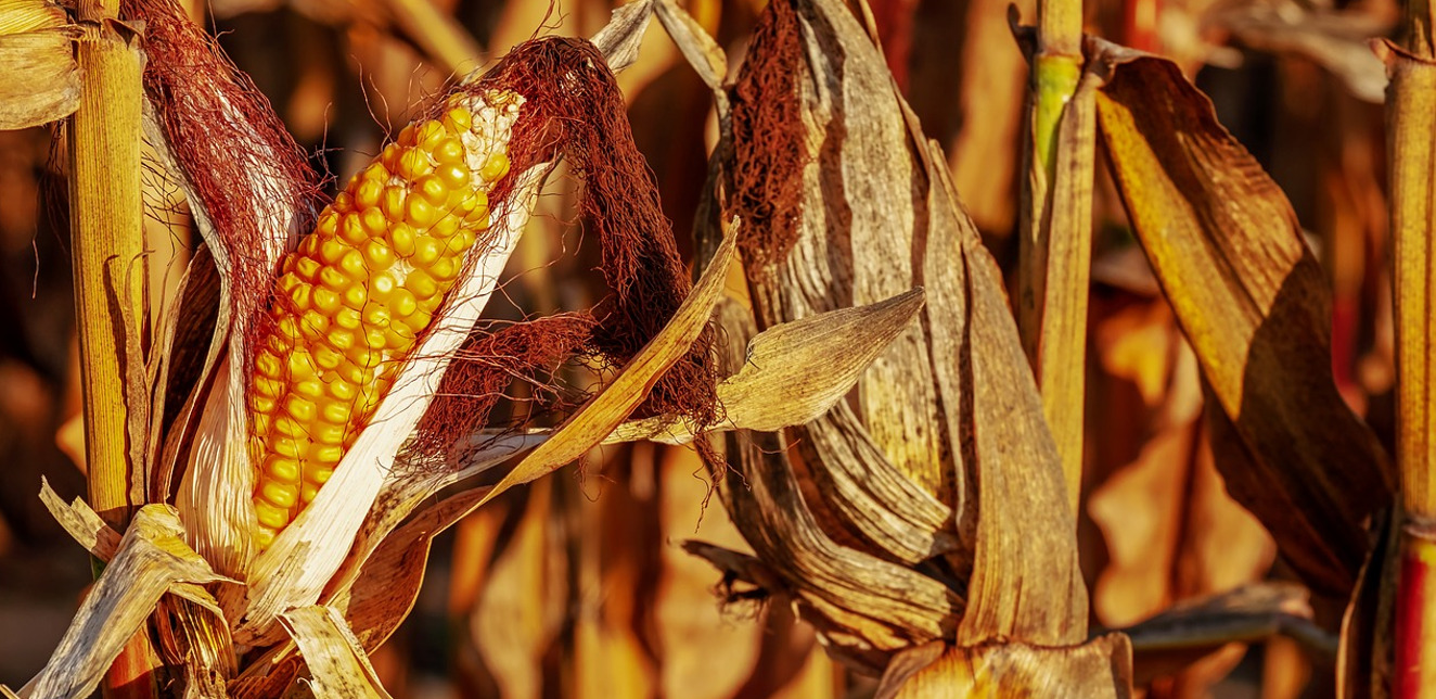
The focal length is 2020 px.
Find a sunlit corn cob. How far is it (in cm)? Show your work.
Pixel: (364, 295)
Endpoints: (257, 541), (495, 92)
Size in pixels = √((495 − 257)² + (541 − 92)²) = 508 px
Actual size ≈ 16.7 cm
Depth = focal length × actual size ÷ size in pixels = 2020 × 16.7 ÷ 508 = 66.4 cm
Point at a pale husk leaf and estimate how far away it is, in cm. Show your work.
Pixel: (793, 370)
Endpoints: (606, 442), (922, 297)
Size in pixels = √((922 − 606)² + (442 − 297)²) = 348 px
Actual size ≈ 12.5 cm
Depth = focal length × actual size ÷ size in pixels = 2020 × 12.5 ÷ 348 = 72.6 cm
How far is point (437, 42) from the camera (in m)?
1.03
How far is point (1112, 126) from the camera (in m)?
0.88
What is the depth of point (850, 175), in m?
0.82
